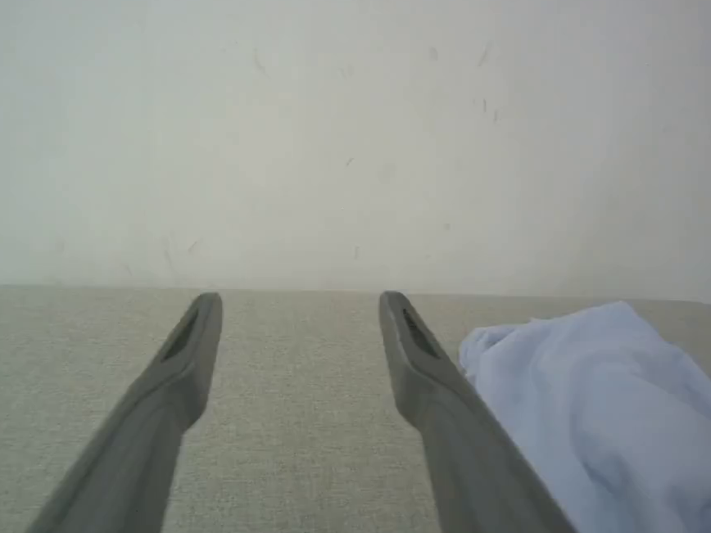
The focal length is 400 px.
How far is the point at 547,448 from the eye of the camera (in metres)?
0.222

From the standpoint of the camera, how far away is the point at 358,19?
1.434ft

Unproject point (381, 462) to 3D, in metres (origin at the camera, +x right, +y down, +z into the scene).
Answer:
(0.014, 0.116, 0.245)

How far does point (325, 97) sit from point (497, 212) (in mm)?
294

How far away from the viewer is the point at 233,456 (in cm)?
23.3

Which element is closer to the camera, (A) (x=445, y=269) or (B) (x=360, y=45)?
(B) (x=360, y=45)

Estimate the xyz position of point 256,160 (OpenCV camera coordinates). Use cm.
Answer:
(-12.5, -13.3, 49.3)

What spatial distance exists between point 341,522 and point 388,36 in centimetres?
46.4

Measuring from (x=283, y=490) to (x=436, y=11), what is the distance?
48.7cm

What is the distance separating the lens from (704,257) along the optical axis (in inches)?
28.01

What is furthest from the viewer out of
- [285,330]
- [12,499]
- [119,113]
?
[119,113]

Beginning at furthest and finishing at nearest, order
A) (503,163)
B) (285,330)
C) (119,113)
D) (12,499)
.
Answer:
(503,163) > (119,113) > (285,330) > (12,499)

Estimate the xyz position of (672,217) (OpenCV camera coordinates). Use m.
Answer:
(0.489, -0.077, 0.657)

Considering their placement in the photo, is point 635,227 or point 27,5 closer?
point 27,5

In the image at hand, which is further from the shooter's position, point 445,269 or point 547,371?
point 445,269

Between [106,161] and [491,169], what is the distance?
1.632ft

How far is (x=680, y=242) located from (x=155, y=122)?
80.7cm

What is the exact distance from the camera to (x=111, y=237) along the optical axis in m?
0.505

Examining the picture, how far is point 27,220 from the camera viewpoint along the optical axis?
0.472m

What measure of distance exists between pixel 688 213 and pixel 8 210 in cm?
97.9

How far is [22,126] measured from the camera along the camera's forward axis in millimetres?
420

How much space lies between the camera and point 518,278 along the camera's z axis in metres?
0.658

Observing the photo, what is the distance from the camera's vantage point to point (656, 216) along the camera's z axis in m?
0.651
